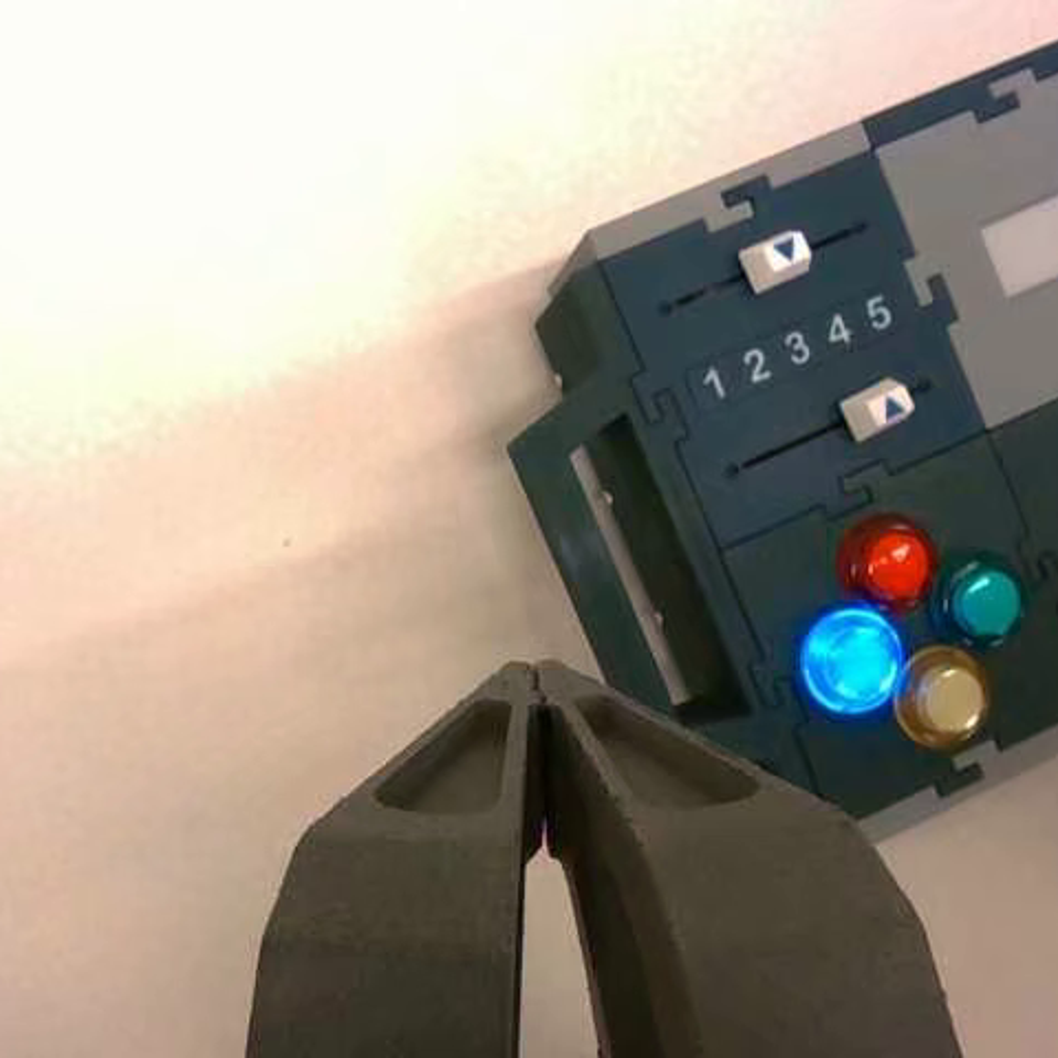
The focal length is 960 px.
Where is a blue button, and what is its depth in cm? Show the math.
Pixel: (851, 657)
Edge pixels: (833, 609), (869, 716)
Span in the image = √((869 − 833)² + (716 − 609)²) = 113 px
True span ≈ 3.6 cm
Distance = focal length × true span ÷ span in the image = 960 × 3.6 ÷ 113 = 30.6 cm
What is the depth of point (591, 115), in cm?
38.5
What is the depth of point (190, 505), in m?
0.374
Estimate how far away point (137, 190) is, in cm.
37.0
